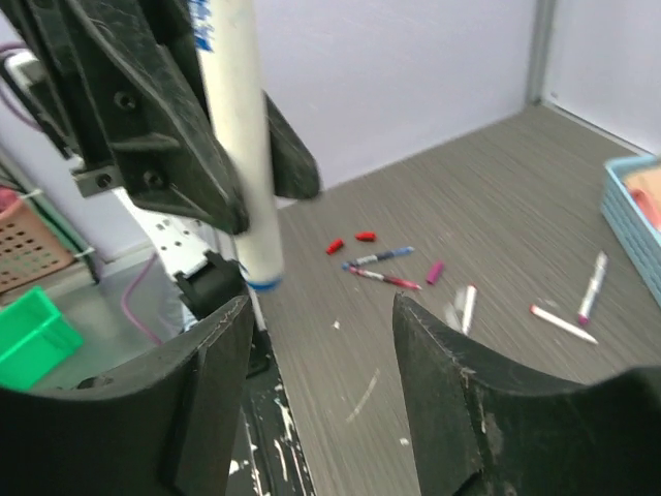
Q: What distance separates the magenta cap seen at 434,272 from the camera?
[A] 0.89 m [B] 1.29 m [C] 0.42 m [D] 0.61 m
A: D
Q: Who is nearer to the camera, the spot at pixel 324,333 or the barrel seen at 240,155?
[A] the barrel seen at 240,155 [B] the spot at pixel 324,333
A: A
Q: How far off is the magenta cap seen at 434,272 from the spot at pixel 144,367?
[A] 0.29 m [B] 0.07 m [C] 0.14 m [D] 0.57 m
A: D
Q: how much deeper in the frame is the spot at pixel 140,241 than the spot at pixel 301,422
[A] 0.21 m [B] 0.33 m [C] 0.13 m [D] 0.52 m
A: B
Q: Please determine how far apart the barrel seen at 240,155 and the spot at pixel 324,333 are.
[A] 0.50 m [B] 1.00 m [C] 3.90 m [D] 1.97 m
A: A
